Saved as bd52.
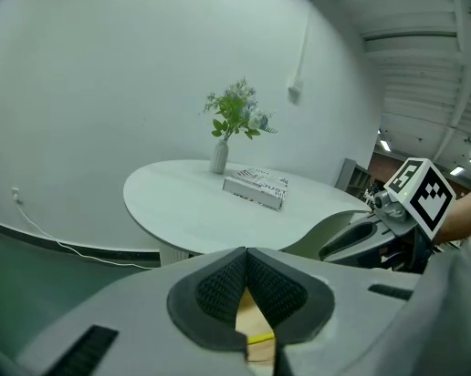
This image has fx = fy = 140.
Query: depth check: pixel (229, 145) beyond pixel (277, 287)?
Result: Yes.
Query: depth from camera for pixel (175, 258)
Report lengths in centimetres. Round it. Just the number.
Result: 34
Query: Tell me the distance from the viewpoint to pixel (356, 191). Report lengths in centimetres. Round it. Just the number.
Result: 150
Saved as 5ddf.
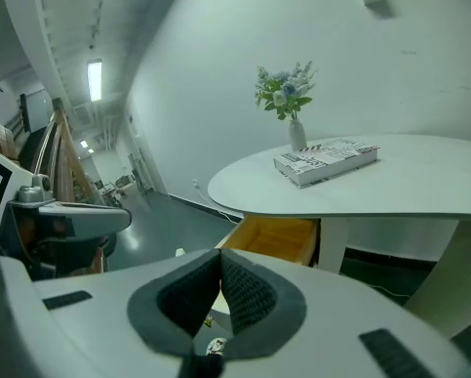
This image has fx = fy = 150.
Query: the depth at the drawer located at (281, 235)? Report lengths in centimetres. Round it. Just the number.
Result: 48
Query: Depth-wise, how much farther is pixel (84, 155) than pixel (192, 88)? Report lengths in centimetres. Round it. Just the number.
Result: 184
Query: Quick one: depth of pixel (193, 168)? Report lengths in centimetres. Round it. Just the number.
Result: 156
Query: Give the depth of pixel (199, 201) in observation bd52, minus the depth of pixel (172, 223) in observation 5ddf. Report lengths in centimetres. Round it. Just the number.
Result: -149
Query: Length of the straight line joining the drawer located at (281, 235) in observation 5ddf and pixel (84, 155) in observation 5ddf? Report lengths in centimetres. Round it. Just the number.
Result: 509
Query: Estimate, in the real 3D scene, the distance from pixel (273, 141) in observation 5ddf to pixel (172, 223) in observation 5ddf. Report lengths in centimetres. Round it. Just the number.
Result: 158
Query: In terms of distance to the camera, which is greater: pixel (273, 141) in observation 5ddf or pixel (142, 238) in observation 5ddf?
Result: pixel (142, 238) in observation 5ddf
